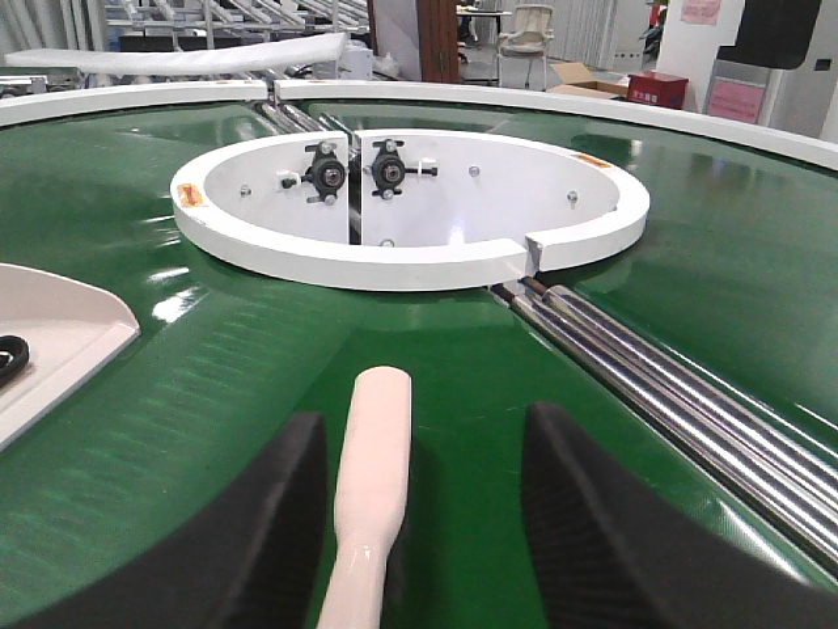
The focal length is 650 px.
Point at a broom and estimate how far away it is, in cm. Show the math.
Pixel: (369, 473)
Edges: (336, 495), (406, 504)
Span in pixels = sqrt((406 - 336)^2 + (504 - 495)^2) = 71 px
True span: about 3.6 cm
Distance from the camera = focal length * true span / span in pixels = 650 * 3.6 / 71 = 33.0 cm
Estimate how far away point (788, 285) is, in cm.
73.9
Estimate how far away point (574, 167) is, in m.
1.048
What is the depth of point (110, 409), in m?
0.477
